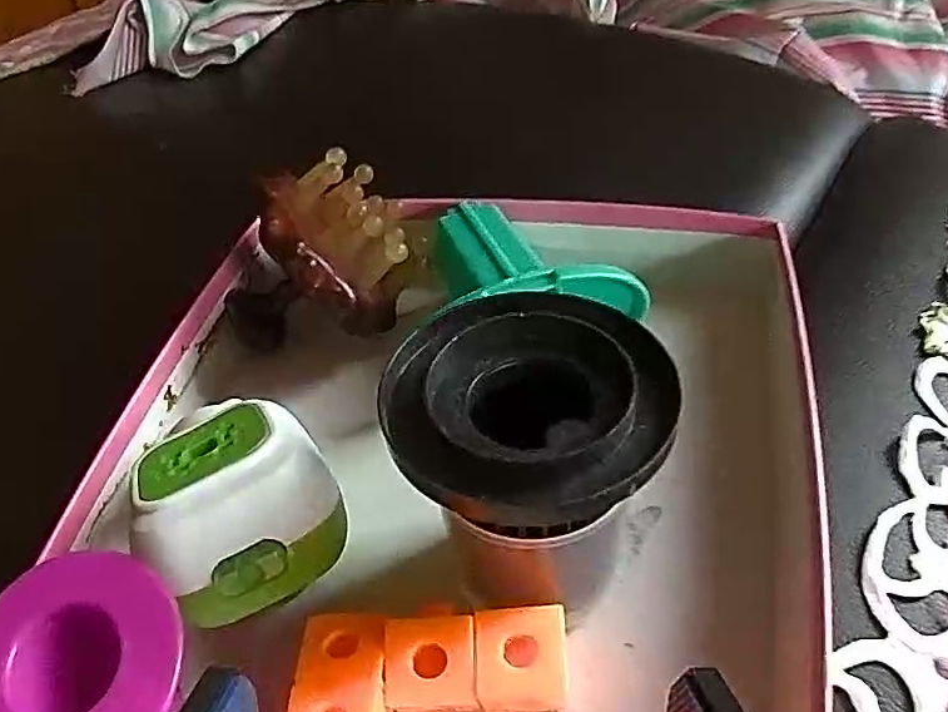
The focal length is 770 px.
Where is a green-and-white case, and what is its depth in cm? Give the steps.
Position in the image: (239, 508)
Endpoints: (158, 572), (319, 451)
Size in the image = sqrt((319 - 158)**2 + (572 - 451)**2) = 201 px
True size ~ 4.5 cm
Distance from the camera = focal length * true size / size in the image = 770 * 4.5 / 201 = 17.2 cm
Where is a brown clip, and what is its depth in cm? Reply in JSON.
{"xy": [334, 247], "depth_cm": 22.5}
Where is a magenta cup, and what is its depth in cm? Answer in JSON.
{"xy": [66, 664], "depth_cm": 15.5}
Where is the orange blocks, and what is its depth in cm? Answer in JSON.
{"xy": [422, 685], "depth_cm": 16.1}
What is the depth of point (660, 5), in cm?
52.8
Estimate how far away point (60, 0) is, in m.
0.801
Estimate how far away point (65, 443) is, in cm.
26.1
